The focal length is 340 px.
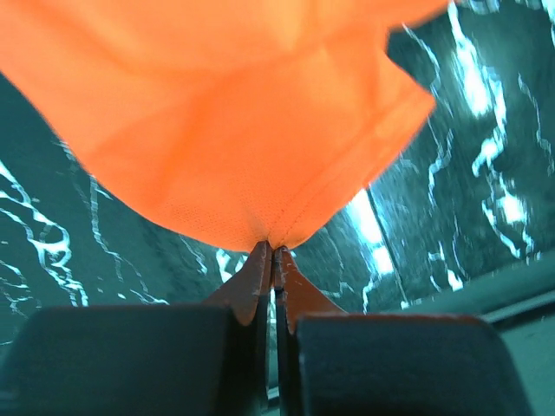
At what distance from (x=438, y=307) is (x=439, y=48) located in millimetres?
162

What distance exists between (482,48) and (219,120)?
152 millimetres

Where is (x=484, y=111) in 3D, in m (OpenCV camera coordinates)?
(0.119, -0.058, 0.194)

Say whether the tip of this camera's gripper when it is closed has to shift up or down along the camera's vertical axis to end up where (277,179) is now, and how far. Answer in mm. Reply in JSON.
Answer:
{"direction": "up", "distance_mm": 37}

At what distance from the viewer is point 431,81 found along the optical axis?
0.628ft

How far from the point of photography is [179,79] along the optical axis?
0.607 ft

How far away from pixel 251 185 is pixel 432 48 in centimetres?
12.7

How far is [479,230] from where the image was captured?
0.694ft

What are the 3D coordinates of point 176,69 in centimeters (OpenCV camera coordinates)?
(-5.6, -7.7, 18.4)

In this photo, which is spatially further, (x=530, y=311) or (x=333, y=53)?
(x=530, y=311)

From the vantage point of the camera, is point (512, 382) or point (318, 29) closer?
point (512, 382)

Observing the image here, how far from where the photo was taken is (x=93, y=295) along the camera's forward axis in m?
0.233

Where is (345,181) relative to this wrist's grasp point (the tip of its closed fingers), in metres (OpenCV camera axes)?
(0.040, -0.036, 0.045)

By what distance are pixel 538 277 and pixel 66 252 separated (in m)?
0.313

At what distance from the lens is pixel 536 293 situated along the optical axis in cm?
22.1

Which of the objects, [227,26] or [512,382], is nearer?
[512,382]

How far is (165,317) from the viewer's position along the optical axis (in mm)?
40

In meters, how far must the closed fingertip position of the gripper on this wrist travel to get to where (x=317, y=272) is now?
0.080

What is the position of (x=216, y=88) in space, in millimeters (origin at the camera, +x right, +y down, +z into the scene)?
(-34, -67, 184)

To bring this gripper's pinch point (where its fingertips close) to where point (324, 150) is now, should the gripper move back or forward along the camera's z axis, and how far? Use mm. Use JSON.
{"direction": "forward", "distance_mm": 39}

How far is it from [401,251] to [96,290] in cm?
20.7

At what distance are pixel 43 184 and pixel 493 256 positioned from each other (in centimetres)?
29.3

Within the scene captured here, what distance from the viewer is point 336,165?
0.624ft

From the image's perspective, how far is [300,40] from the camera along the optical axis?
0.572 ft

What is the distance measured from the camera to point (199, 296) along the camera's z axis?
0.288ft

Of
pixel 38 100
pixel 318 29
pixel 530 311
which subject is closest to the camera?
pixel 318 29

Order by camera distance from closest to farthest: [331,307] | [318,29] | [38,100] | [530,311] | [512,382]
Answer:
1. [512,382]
2. [331,307]
3. [318,29]
4. [38,100]
5. [530,311]
